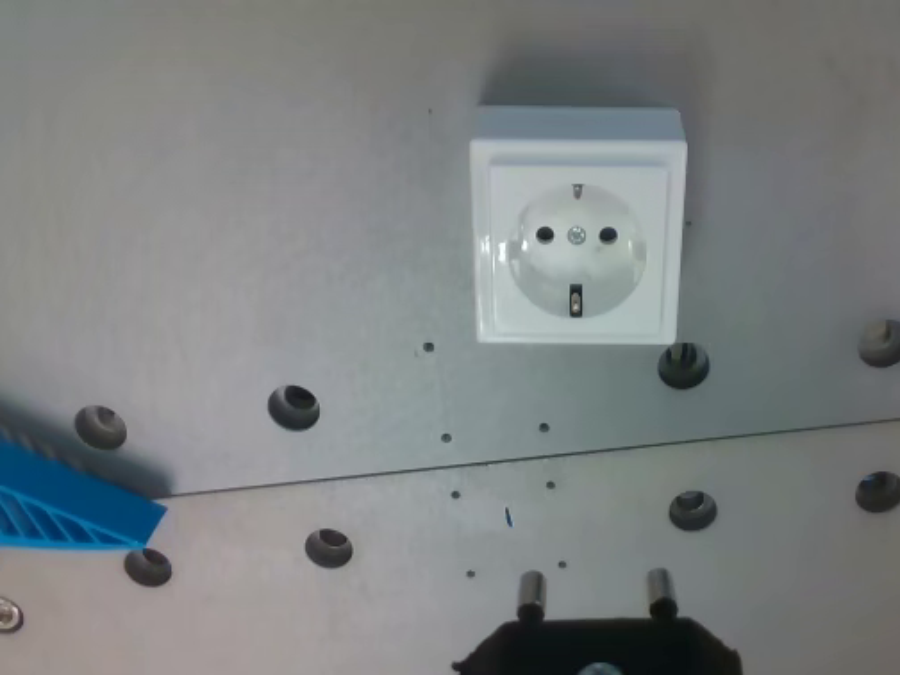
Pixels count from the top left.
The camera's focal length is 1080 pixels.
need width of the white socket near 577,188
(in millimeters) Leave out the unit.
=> 59
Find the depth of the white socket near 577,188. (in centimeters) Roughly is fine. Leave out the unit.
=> 30
